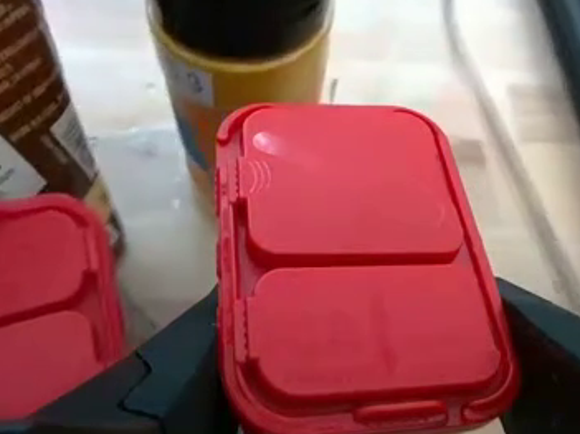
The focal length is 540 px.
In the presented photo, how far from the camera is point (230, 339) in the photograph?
3.12 inches

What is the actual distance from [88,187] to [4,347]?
0.078m

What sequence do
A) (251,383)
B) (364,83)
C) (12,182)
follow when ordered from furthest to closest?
(364,83), (12,182), (251,383)

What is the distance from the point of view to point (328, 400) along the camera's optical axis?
0.073 m

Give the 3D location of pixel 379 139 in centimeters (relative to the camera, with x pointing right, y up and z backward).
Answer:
(1.7, 1.5, -10.0)

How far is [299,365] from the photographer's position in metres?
0.074

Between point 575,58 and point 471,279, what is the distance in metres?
0.212

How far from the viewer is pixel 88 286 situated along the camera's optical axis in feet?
0.354

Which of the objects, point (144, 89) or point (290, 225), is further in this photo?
point (144, 89)

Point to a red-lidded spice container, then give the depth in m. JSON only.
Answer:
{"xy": [356, 278], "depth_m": 0.083}

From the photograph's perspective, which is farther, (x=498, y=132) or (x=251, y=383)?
(x=498, y=132)

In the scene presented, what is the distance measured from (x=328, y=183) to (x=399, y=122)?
0.89 inches

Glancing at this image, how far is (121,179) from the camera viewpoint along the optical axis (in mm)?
216

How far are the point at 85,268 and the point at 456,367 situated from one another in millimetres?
73

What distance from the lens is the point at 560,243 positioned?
211mm

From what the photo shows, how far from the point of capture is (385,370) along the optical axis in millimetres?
75

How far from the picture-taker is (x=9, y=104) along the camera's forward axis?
13.9 centimetres

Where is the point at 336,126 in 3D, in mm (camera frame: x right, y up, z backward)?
(9, 17, -100)
